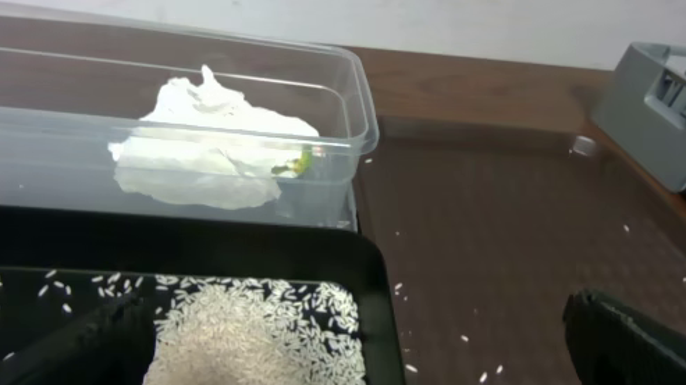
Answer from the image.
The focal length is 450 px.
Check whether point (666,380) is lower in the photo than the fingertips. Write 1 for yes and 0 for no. 1.
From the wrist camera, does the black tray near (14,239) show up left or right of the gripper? Left, no doubt.
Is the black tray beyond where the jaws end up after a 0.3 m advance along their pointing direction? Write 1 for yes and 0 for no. 0
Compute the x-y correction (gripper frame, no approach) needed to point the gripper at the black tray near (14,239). It's 0.191 m left and 0.080 m down in the gripper's frame.
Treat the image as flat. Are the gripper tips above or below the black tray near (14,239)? The gripper tips appear below the black tray near (14,239) in the image.
